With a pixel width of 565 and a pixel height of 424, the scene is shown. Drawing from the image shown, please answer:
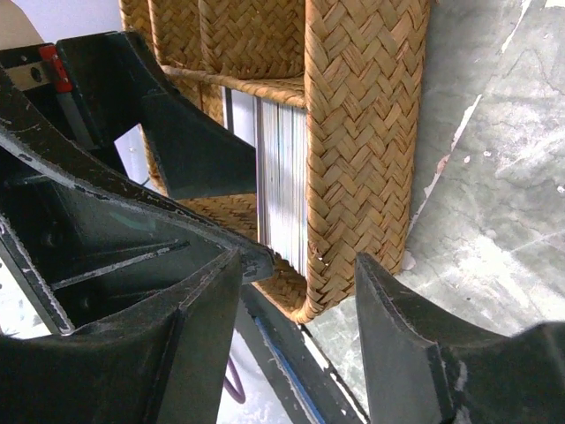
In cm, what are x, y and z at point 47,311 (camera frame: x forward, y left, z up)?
(14.7, 8.6, -3.7)

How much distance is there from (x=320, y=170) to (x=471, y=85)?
0.222 feet

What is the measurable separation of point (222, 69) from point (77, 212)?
0.102 m

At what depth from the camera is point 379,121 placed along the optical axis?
14.4 cm

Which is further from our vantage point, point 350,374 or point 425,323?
point 350,374

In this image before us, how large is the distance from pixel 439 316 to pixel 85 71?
18.6 centimetres

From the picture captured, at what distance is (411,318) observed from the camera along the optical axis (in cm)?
8.0

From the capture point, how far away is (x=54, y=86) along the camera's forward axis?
0.179 metres

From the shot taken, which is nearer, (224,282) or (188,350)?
(188,350)

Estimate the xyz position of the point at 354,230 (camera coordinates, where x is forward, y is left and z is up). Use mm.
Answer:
(157, -30, -8)

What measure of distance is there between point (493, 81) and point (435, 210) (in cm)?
6.0

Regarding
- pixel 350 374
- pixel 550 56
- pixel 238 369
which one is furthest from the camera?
pixel 238 369

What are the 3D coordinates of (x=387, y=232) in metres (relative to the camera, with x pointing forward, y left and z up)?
(0.169, -0.047, -0.009)

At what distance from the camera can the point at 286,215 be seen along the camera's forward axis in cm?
18.6

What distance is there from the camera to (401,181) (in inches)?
6.41

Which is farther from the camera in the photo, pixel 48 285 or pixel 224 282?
pixel 48 285

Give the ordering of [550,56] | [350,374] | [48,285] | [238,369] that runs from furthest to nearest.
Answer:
[238,369], [350,374], [48,285], [550,56]

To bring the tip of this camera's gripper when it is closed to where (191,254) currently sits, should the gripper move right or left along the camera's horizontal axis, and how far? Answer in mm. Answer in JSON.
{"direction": "left", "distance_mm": 41}

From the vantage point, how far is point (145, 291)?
0.534 feet

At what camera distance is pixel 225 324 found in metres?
0.121

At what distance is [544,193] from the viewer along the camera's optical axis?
128 mm

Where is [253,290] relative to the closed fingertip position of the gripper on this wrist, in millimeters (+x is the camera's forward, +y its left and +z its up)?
(225, 33, -58)

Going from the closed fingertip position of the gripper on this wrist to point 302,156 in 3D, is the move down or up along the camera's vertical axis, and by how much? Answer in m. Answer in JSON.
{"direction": "up", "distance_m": 0.041}

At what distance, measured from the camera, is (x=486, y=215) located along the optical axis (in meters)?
0.149

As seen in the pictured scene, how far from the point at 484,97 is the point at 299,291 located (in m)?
0.117

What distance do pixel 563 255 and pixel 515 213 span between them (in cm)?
2.2

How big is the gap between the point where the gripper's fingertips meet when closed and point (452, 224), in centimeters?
7.2
